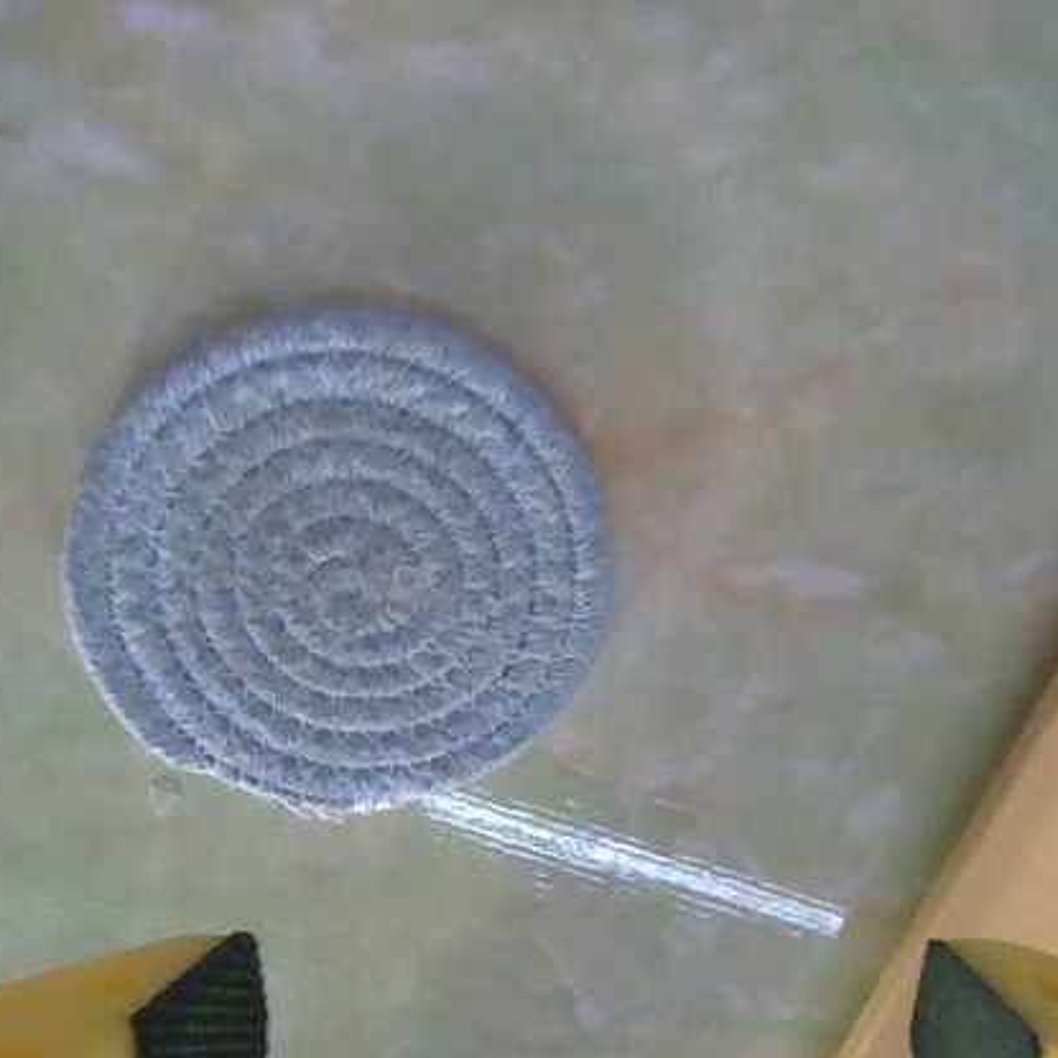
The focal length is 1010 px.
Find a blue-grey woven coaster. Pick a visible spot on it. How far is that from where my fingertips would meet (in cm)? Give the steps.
Where the fingertips would meet: at (585, 924), depth ~ 9.5 cm
Blue-grey woven coaster: at (340, 557), depth ~ 20.5 cm
Ahead = object depth - fingertip depth = 20.5 - 9.5 = 11.0 cm
Right of the fingertips ~ -4.9 cm
Down from the fingertips ~ -4.1 cm
Total distance = sqrt(ahead**2 + right**2 + down**2) = sqrt(11.0**2 + (-4.9)**2 + (-4.1)**2) = 12.7 cm
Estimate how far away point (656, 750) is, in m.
0.23
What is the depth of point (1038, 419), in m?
0.21
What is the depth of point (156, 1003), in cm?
7.5
